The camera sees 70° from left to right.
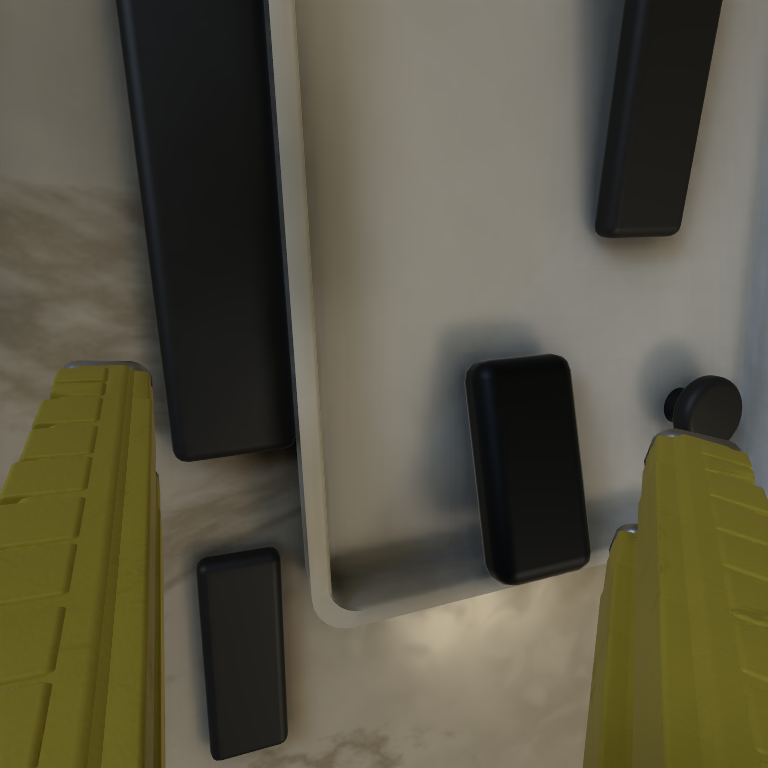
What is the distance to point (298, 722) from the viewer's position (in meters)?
0.244

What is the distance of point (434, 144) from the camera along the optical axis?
0.674 feet

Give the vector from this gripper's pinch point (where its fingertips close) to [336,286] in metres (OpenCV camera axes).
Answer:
(-0.021, -0.058, 0.058)

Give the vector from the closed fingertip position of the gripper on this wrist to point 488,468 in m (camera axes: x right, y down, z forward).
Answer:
(0.037, 0.011, 0.066)

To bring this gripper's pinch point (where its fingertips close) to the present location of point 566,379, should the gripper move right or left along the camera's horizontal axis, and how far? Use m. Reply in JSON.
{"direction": "right", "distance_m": 0.070}

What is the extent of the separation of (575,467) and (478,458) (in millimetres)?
40

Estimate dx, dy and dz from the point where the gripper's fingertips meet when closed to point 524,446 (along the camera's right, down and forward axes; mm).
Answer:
(51, 3, 67)

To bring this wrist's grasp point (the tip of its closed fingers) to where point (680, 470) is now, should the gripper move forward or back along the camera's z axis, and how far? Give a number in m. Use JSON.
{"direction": "back", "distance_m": 0.027}

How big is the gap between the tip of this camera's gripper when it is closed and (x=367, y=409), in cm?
7.4

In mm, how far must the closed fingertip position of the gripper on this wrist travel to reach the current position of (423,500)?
95

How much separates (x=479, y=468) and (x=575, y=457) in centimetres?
4.0

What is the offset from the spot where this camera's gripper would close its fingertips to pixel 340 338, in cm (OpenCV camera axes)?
(-2.0, -3.9, 6.3)

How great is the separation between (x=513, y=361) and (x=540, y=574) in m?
0.084

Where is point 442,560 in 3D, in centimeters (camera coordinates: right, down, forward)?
(2.6, 7.7, 23.9)

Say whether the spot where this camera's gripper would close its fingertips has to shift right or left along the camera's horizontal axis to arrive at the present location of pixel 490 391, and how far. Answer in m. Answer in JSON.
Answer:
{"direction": "right", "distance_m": 0.038}

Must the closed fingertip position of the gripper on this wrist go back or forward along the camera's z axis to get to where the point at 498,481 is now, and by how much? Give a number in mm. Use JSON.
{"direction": "forward", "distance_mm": 65}

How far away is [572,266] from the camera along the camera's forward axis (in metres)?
0.236

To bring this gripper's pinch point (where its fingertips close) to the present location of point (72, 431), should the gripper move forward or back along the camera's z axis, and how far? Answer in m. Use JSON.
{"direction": "back", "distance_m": 0.043}

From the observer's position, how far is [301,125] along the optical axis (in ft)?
0.559

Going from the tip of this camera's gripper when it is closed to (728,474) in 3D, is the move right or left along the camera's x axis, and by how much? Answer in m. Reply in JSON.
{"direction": "right", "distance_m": 0.071}
